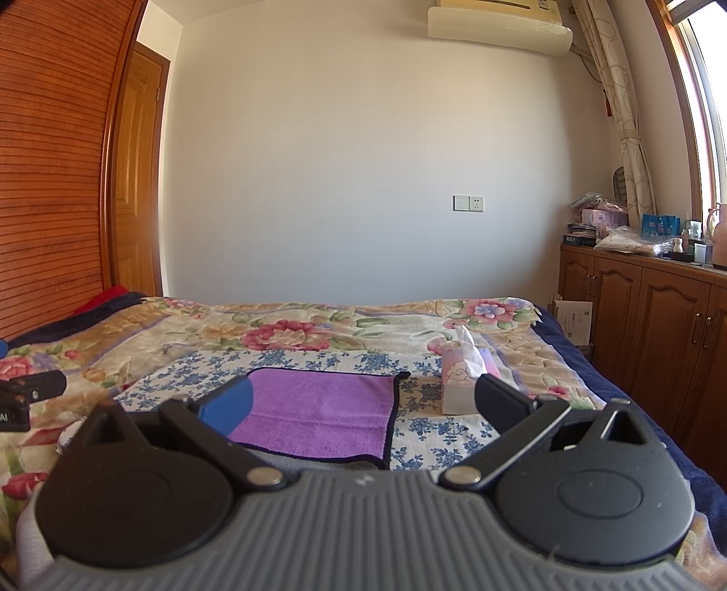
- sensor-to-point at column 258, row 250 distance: 74 in
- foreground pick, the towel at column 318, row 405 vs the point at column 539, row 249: The towel at column 318, row 405
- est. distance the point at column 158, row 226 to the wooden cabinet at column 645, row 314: 103 in
